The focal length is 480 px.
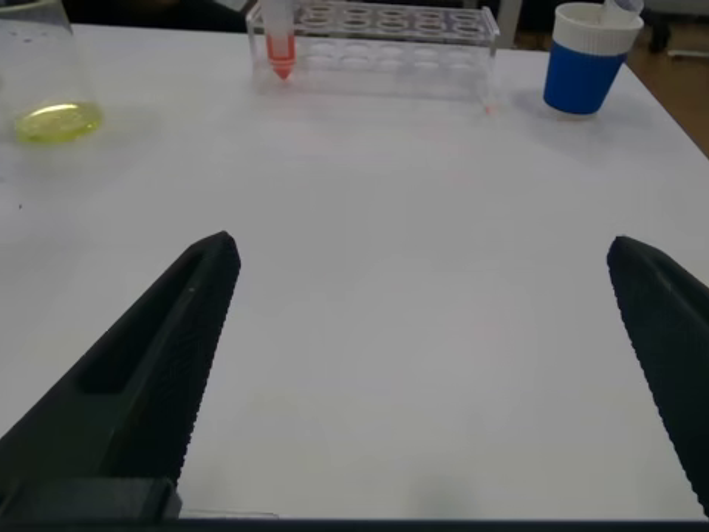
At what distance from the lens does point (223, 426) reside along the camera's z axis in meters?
0.242

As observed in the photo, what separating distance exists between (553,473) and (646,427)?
0.061m

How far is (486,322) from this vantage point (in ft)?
0.945

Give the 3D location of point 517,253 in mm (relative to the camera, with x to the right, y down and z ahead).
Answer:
(116, -9, 333)

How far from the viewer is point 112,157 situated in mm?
414

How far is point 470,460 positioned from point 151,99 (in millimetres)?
450

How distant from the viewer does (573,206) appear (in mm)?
371

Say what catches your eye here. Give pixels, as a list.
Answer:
- beaker (22, 74)

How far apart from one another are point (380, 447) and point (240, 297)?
128mm

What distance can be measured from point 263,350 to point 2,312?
15.8 cm

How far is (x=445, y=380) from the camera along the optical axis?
0.853 feet

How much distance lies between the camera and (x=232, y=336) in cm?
28.2

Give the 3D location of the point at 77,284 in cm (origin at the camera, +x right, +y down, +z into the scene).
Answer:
(-17.2, 1.2, 31.1)

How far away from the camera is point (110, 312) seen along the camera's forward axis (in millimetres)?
294

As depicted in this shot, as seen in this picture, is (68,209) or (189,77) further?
(189,77)

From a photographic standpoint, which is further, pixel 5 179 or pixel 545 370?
pixel 5 179

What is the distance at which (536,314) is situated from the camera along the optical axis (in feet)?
0.963

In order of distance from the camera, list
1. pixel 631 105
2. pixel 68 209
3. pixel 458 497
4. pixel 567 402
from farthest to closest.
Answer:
pixel 631 105 > pixel 68 209 > pixel 567 402 > pixel 458 497
